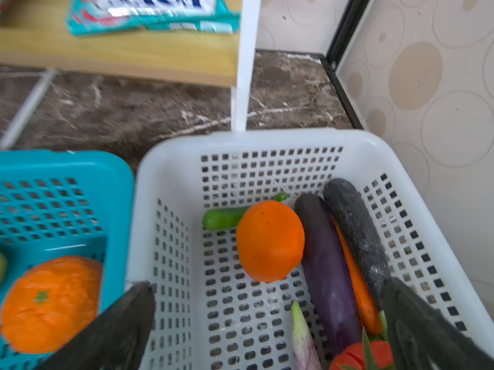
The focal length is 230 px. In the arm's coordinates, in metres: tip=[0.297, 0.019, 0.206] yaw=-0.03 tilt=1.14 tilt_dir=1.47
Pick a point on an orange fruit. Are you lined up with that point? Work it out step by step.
Orange fruit: pixel (270, 241)
Spot straight below the gripper: (238, 330)
Error right in the image ≈ 0.021 m
Error up in the image ≈ 0.059 m
Image right, in the arm's axes = (cos(yaw), sin(yaw)) = (cos(-0.03), sin(-0.03)) = (1.000, -0.030)
Image up, in the arm's axes = (-sin(yaw), cos(yaw)) = (0.030, 1.000)
Move = error right × image right + error up × image up = 0.021 × (1.000, -0.030) + 0.059 × (0.030, 1.000) = (0.023, 0.058) m
New position = tip + move = (0.297, 0.019) + (0.023, 0.058) = (0.320, 0.077) m
Length of the move = √(0.023² + 0.058²) = 0.062 m
Lined up (within 0.02 m)? 0.062 ≥ 0.02, so no
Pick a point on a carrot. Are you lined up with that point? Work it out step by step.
Carrot: pixel (356, 288)
Spot straight below the gripper: (238, 330)
Error right in the image ≈ 0.119 m
Error up in the image ≈ 0.033 m
Image right, in the arm's axes = (cos(yaw), sin(yaw)) = (cos(-0.03), sin(-0.03)) = (1.000, -0.030)
Image up, in the arm's axes = (-sin(yaw), cos(yaw)) = (0.030, 1.000)
Move = error right × image right + error up × image up = 0.119 × (1.000, -0.030) + 0.033 × (0.030, 1.000) = (0.120, 0.029) m
New position = tip + move = (0.297, 0.019) + (0.120, 0.029) = (0.417, 0.048) m
Length of the move = √(0.120² + 0.029²) = 0.123 m
Lined up (within 0.02 m)? 0.123 ≥ 0.02, so no
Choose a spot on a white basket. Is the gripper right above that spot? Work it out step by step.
White basket: pixel (260, 139)
Spot straight below the gripper: (238, 330)
Error right in the image ≈ 0.006 m
Error up in the image ≈ 0.144 m
Image right, in the arm's axes = (cos(yaw), sin(yaw)) = (cos(-0.03), sin(-0.03)) = (1.000, -0.030)
Image up, in the arm's axes = (-sin(yaw), cos(yaw)) = (0.030, 1.000)
Move = error right × image right + error up × image up = 0.006 × (1.000, -0.030) + 0.144 × (0.030, 1.000) = (0.010, 0.144) m
New position = tip + move = (0.297, 0.019) + (0.010, 0.144) = (0.307, 0.163) m
Length of the move = √(0.010² + 0.144²) = 0.144 m
Lined up (within 0.02 m)? 0.144 ≥ 0.02, so no
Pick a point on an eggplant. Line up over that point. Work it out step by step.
Eggplant: pixel (325, 269)
Spot straight below the gripper: (238, 330)
Error right in the image ≈ 0.083 m
Error up in the image ≈ 0.045 m
Image right, in the arm's axes = (cos(yaw), sin(yaw)) = (cos(-0.03), sin(-0.03)) = (1.000, -0.030)
Image up, in the arm's axes = (-sin(yaw), cos(yaw)) = (0.030, 1.000)
Move = error right × image right + error up × image up = 0.083 × (1.000, -0.030) + 0.045 × (0.030, 1.000) = (0.084, 0.043) m
New position = tip + move = (0.297, 0.019) + (0.084, 0.043) = (0.381, 0.062) m
Length of the move = √(0.084² + 0.043²) = 0.094 m
Lined up before moving (within 0.02 m)? 0.094 ≥ 0.02, so no
